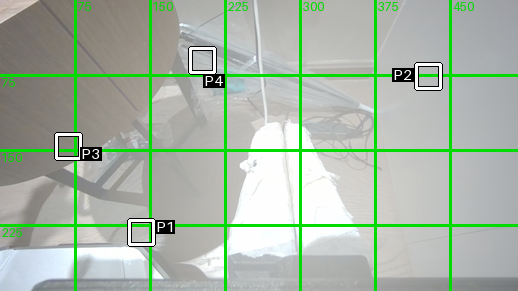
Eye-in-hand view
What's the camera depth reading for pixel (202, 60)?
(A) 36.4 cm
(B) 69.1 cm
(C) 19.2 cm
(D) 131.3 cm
B
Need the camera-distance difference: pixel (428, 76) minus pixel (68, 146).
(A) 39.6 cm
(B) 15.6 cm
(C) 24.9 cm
C
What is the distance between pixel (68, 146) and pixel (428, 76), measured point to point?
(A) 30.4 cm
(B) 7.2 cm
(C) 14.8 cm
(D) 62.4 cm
D
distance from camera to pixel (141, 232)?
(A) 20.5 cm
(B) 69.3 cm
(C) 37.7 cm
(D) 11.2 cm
B
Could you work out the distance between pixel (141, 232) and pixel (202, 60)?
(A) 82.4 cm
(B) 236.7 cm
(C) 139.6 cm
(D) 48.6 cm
D
